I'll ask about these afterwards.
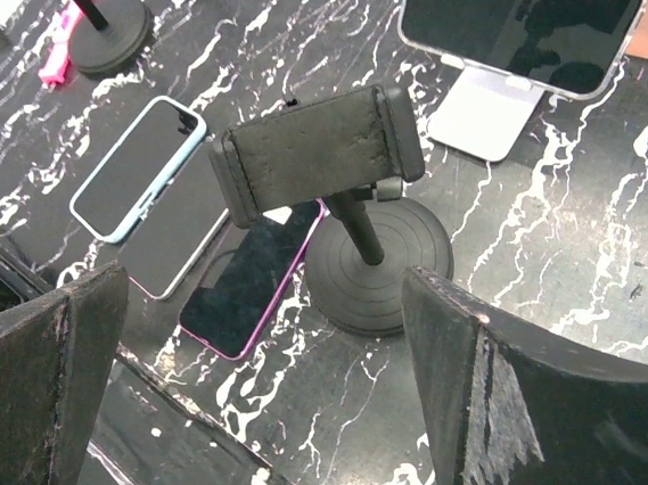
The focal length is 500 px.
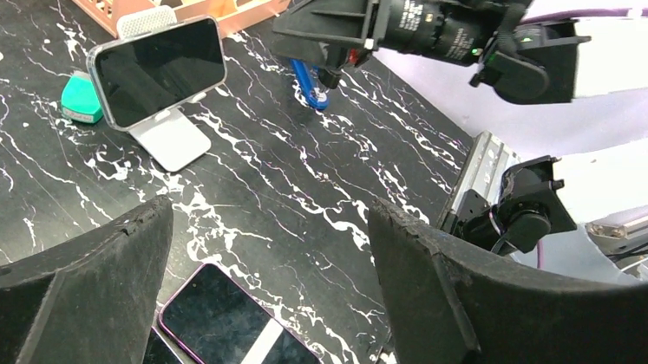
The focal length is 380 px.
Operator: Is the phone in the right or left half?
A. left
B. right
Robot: A
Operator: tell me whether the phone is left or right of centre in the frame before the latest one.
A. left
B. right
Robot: A
